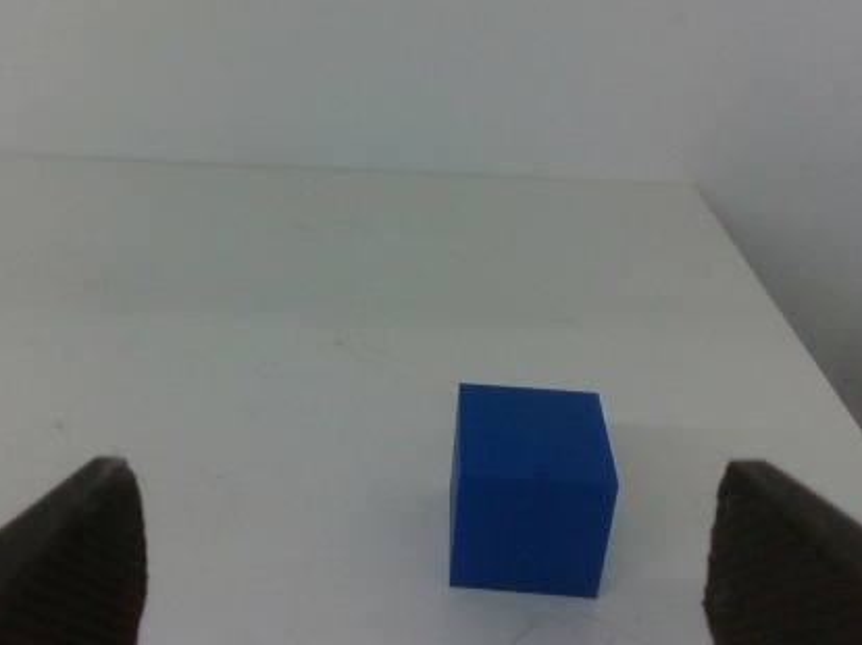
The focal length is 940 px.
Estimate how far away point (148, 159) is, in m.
0.65
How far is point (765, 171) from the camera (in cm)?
64.4
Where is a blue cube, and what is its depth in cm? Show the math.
Pixel: (534, 492)
Edges: (526, 592), (541, 390)
Size in pixels = √((541 − 526)² + (592 − 390)²) = 203 px
Actual size ≈ 6.6 cm
Depth = focal length × actual size / size in pixels = 940 × 6.6 / 203 = 30.6 cm
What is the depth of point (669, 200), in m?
0.62
